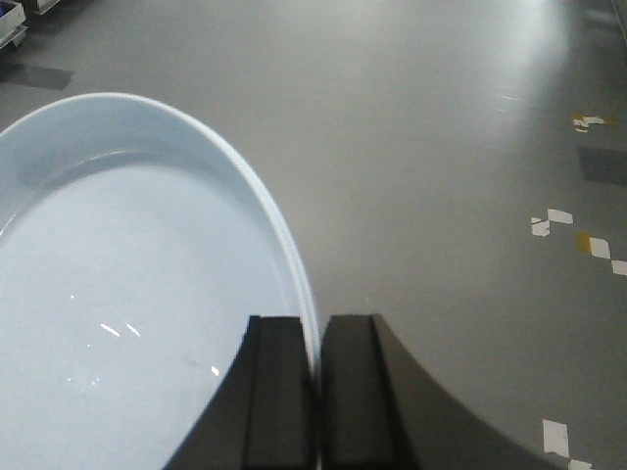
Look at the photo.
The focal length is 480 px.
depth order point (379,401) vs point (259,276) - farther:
Point (259,276).
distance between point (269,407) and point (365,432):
1.7 centimeters.
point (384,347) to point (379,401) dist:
1.3 centimeters.
